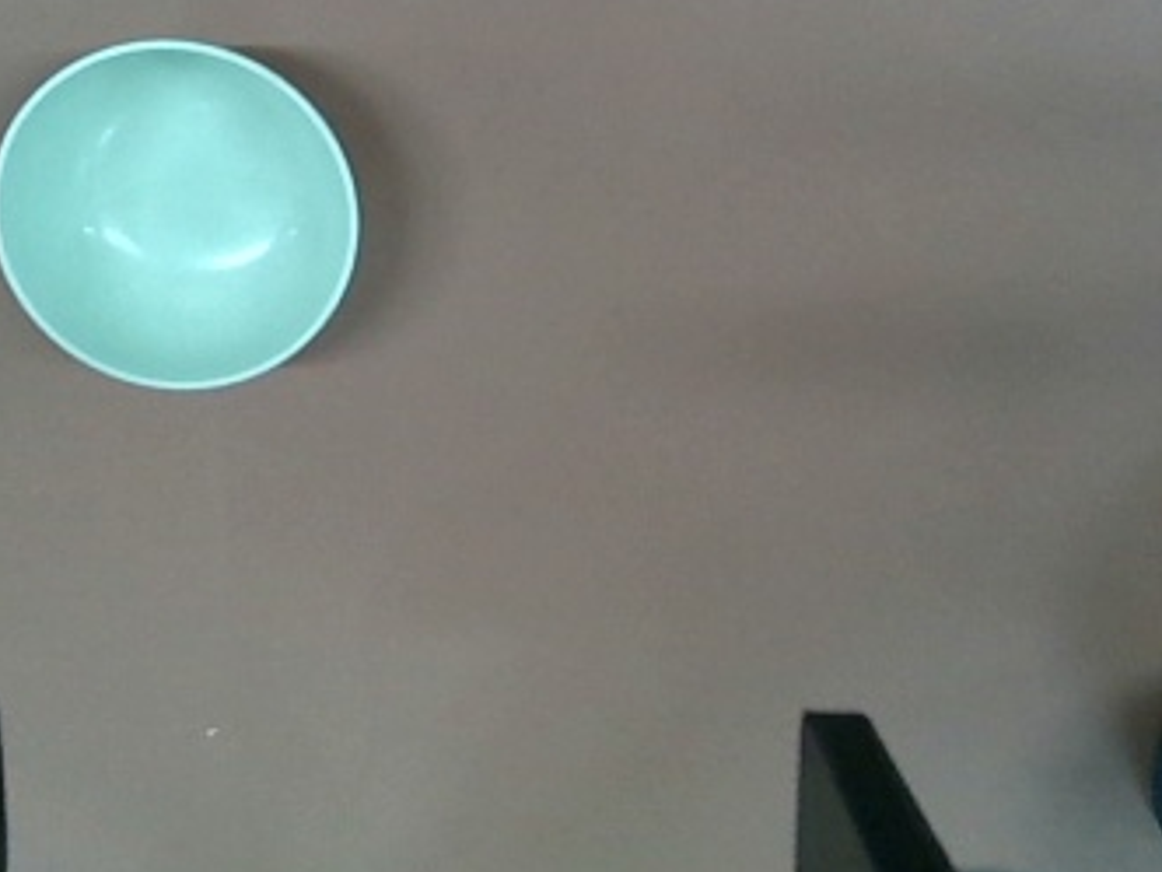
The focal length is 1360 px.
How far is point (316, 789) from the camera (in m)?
0.657
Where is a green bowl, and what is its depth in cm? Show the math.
Pixel: (169, 190)
Edges: (175, 43), (175, 386)
Size in the image = 386 - 43 = 343 px
Physical size: about 13.7 cm
Distance from the camera = focal length * physical size / size in the image = 1360 * 13.7 / 343 = 54.3 cm
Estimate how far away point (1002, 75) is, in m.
0.550
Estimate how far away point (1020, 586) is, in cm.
62.7
